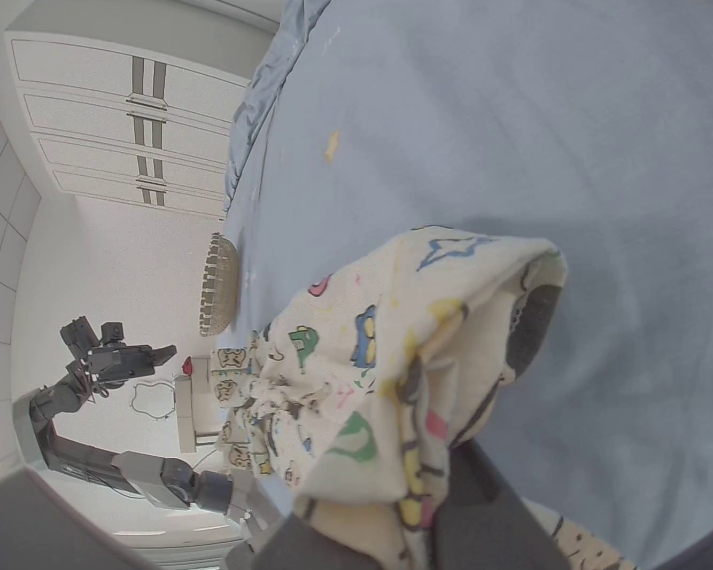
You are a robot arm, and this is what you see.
Input: Which one is farther, camera-wise: the spot at pixel (184, 376) or the spot at pixel (429, 98)? Use a full sentence.
Output: Between the spot at pixel (429, 98) and the spot at pixel (184, 376), the one that lies farther from the camera is the spot at pixel (184, 376).
Input: Let me know the depth of the spot at pixel (590, 434). Use a full sentence.
Output: The camera is separated from the spot at pixel (590, 434) by 0.062 metres.
Input: Is it the case that the spot at pixel (150, 232) is closer to the camera than the spot at pixel (434, 137)?
Output: no
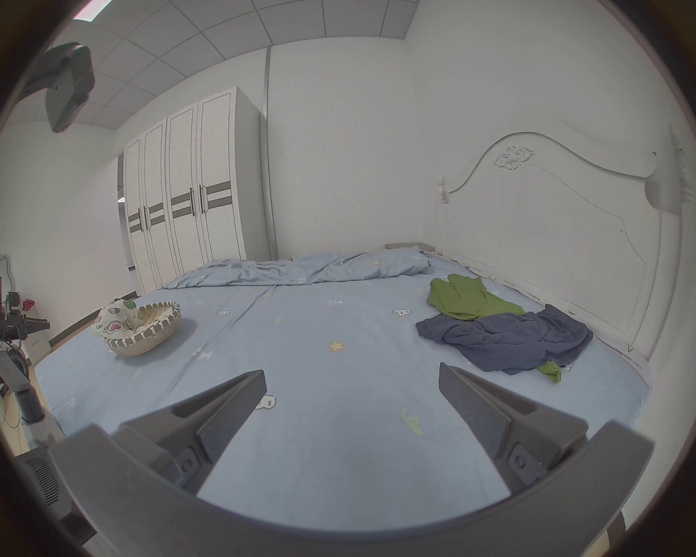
Input: Which one is farther, camera-wise: the spot at pixel (361, 160) or the spot at pixel (393, 432)? Use a full sentence.
Output: Between the spot at pixel (393, 432) and the spot at pixel (361, 160), the one that lies farther from the camera is the spot at pixel (361, 160).
Input: Let me know the depth of the spot at pixel (271, 345). Use a full sentence.
Output: The camera is separated from the spot at pixel (271, 345) by 0.424 metres.
Input: Is it the case that the spot at pixel (360, 396) is closer to the camera than the spot at pixel (288, 372)?
Output: yes
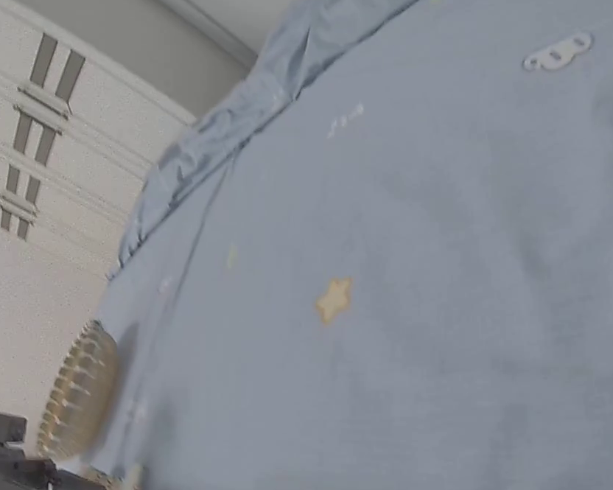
Input: Which one is farther, camera-wise: the spot at pixel (553, 331) or the spot at pixel (448, 374)? Use a full sentence.
Output: Between the spot at pixel (448, 374) and the spot at pixel (553, 331), the one that lies farther from the camera is the spot at pixel (448, 374).
Input: Let me know the depth of the spot at pixel (609, 123). Use a full sentence.
Output: The camera is separated from the spot at pixel (609, 123) by 0.169 metres.
Input: Is it the case that the spot at pixel (7, 84) is closer to the camera than the spot at pixel (466, 427)?
Output: no
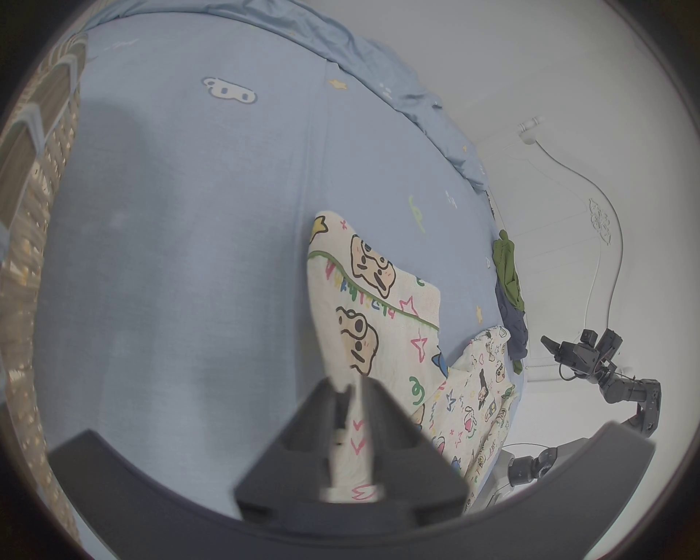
Input: Which one is farther, camera-wise: the spot at pixel (449, 186) or the spot at pixel (492, 343)? Use a full sentence.
Output: Between the spot at pixel (492, 343) and the spot at pixel (449, 186), the one that lies farther from the camera is the spot at pixel (449, 186).
Input: Let me know the depth of the spot at pixel (193, 319). Use a full sentence.
Output: The camera is separated from the spot at pixel (193, 319) by 0.068 metres.
Input: Is it the case that the spot at pixel (183, 350) is closer to the camera than the spot at pixel (447, 275)?
Output: yes
